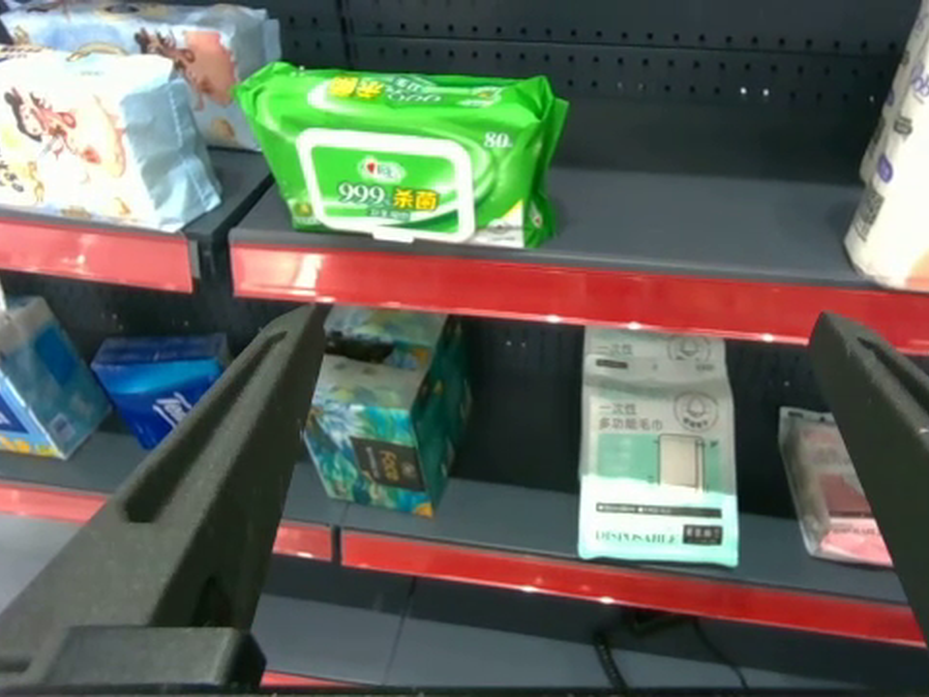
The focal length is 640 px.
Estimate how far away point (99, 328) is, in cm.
81.6
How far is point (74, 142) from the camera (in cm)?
41.6
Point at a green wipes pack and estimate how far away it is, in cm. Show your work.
Position in the image: (405, 153)
Edges: (264, 147), (548, 164)
Size in the image = √((548 − 264)² + (164 − 147)²) = 285 px
Actual size ≈ 18.1 cm
Distance from the camera = focal length × actual size ÷ size in the image = 640 × 18.1 ÷ 285 = 40.6 cm
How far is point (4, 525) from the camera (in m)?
1.097
